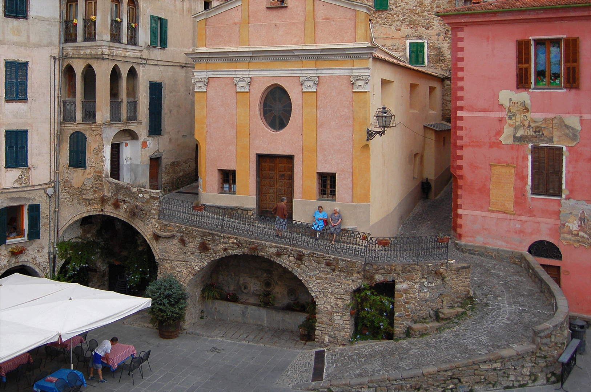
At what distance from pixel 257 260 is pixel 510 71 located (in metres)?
10.5

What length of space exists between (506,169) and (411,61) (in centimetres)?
1254

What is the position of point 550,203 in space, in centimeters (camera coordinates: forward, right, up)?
(1995, 828, -25)

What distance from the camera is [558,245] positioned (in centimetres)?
2008

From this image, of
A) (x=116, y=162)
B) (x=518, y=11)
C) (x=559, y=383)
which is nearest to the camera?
(x=559, y=383)

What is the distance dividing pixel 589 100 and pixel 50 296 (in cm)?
1699

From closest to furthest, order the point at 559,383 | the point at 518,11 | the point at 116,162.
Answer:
1. the point at 559,383
2. the point at 518,11
3. the point at 116,162

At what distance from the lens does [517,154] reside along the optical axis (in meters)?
20.3

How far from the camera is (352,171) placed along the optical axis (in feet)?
66.4

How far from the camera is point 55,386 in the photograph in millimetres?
15109

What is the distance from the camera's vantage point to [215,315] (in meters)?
21.3

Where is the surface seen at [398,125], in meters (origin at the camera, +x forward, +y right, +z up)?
(23.44, 3.93, 2.69)

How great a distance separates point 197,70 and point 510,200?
1173 cm

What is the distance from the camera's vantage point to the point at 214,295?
69.4 ft

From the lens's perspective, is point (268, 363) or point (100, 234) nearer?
point (268, 363)

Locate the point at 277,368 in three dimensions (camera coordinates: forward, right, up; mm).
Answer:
(17750, -519, -4975)

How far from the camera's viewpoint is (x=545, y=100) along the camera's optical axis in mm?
19766

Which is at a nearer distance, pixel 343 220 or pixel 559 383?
pixel 559 383

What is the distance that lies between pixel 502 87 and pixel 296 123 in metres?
6.92

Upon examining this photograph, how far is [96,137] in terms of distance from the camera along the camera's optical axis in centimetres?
2202

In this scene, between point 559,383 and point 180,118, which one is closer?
point 559,383

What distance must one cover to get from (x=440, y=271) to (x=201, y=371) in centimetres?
742

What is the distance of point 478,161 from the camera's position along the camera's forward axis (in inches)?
824
